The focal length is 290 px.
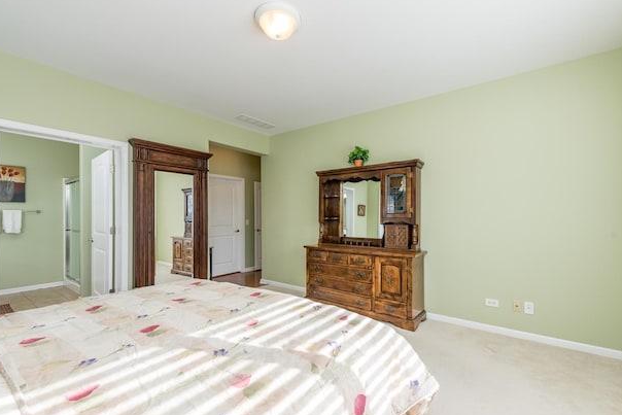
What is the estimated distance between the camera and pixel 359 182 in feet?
12.3

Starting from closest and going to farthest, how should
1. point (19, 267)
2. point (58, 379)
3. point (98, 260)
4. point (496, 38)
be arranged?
point (58, 379) < point (496, 38) < point (98, 260) < point (19, 267)

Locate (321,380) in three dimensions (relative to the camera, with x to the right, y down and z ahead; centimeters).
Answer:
(4, 58, 96)

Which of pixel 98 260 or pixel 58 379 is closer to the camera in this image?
pixel 58 379

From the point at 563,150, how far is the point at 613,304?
136 cm

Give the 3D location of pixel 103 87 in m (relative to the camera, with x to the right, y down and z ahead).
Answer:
(-2.17, -1.26, 3.11)

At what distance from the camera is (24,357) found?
108cm

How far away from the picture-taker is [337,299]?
137 inches

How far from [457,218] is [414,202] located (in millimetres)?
496

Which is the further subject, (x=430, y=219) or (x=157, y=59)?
(x=430, y=219)

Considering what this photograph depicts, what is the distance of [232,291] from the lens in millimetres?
2020

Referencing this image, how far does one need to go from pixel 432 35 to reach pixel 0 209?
244 inches

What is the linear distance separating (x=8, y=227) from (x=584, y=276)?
7149 millimetres

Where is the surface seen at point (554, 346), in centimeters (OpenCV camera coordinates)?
(221, 126, 256)

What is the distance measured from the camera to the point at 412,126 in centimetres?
347

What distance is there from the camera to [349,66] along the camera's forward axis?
8.83 ft

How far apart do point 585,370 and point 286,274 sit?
3519mm

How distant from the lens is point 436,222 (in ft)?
10.8

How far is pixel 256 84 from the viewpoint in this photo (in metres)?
3.08

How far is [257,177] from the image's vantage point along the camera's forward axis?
6.37 meters

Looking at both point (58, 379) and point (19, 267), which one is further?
point (19, 267)

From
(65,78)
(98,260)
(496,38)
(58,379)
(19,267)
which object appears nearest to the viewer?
(58,379)

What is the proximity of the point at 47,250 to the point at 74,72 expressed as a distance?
3423mm
